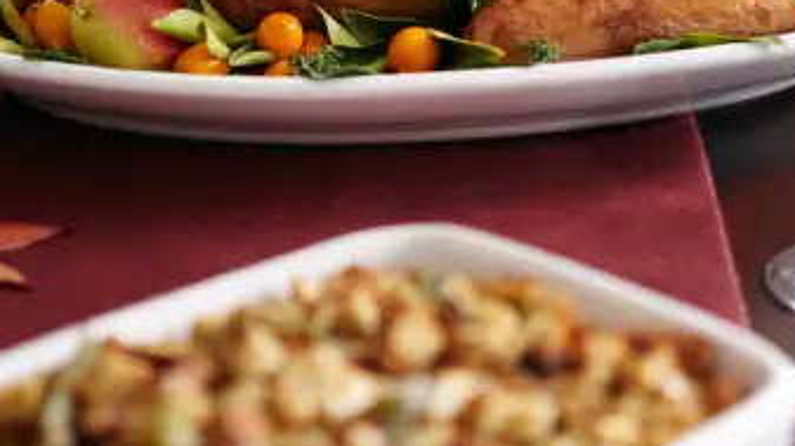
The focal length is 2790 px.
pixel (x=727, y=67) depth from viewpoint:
43.5 inches.
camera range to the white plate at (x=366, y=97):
42.2 inches.
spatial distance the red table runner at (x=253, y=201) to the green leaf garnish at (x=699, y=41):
7.7 inches.
